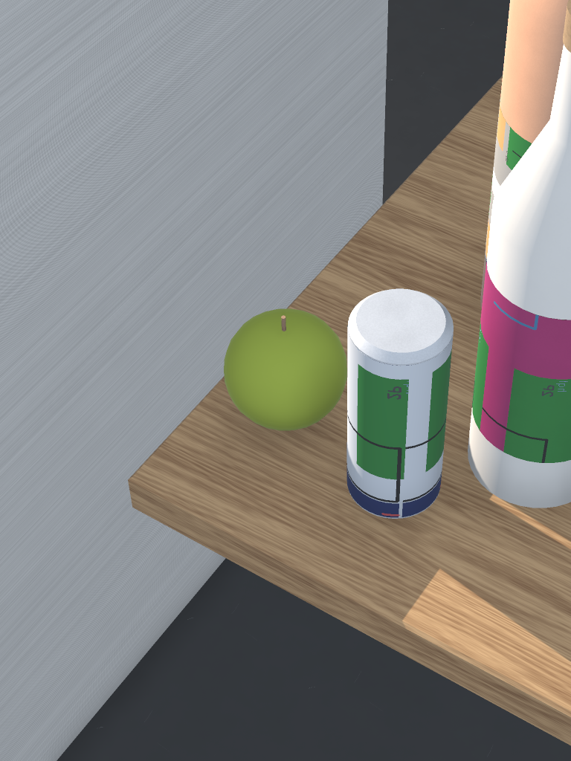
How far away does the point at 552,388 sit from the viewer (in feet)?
2.473

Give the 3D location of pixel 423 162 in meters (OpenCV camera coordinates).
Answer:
(0.096, -0.152, 1.032)

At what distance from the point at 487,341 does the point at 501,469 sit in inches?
3.41

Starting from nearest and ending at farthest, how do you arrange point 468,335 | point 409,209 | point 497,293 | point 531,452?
point 497,293, point 531,452, point 468,335, point 409,209

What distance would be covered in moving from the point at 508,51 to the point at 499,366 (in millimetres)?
169

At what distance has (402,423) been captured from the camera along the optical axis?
76.1 centimetres

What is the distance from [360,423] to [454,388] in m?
0.132

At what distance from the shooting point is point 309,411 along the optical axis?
836 mm

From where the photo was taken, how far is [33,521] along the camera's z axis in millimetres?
1353

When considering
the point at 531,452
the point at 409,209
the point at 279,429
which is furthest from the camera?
the point at 409,209

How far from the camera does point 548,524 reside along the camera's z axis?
820 millimetres

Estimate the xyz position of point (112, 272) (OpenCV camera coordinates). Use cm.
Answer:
(-15.1, -9.5, 129.5)

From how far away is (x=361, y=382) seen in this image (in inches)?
29.55

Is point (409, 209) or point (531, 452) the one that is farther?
point (409, 209)

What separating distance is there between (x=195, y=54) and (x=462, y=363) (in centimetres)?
48.8

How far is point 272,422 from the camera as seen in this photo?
842 mm

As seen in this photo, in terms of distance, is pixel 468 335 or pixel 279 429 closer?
pixel 279 429

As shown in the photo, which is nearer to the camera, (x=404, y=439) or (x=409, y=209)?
(x=404, y=439)

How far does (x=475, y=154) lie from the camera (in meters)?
1.036

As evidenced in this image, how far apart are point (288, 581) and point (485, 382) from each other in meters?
0.156

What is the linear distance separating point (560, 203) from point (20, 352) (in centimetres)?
64.6

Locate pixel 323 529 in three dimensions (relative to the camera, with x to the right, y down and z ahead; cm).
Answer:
(2.1, 8.3, 82.2)

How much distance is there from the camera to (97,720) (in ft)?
5.368
